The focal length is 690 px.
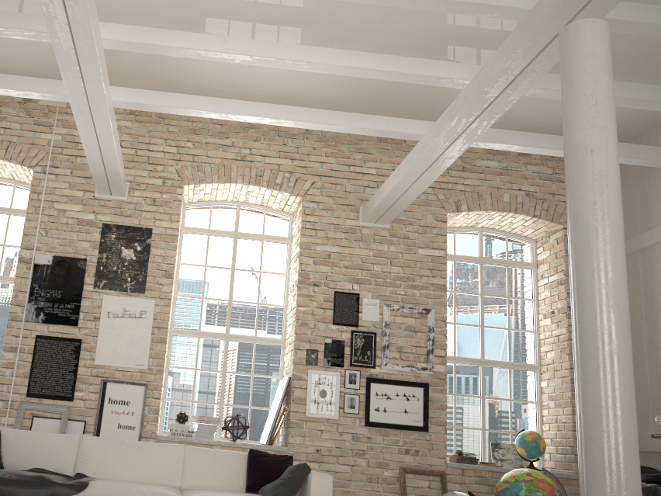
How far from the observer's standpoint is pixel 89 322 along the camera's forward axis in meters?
7.40

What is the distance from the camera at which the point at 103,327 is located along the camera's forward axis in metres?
7.39

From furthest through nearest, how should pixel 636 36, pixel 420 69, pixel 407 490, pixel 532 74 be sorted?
pixel 407 490, pixel 636 36, pixel 420 69, pixel 532 74

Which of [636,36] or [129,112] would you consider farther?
[129,112]

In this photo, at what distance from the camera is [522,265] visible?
9.46m

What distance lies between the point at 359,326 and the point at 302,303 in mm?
698

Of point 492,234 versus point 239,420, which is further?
point 492,234

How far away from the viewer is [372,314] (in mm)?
8146

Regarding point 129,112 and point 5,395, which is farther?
point 129,112

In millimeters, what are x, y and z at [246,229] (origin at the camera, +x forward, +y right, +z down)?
(8815, -1074, -239)

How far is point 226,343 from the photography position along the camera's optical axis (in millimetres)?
8356

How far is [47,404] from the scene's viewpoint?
7.06 meters

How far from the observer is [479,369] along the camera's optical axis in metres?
9.01

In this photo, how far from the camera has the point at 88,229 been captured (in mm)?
7667

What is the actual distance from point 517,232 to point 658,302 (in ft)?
6.01

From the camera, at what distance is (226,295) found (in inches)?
336

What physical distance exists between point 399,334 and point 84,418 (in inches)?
144

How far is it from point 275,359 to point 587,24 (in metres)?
5.64

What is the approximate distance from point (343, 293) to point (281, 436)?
1.83 meters

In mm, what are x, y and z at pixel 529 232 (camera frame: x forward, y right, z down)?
(9399, 2497, -199)

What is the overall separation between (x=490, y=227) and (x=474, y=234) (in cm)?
22

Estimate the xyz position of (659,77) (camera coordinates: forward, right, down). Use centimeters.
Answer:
(765, 326, -172)

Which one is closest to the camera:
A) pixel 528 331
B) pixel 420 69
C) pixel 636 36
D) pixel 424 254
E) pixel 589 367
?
pixel 589 367
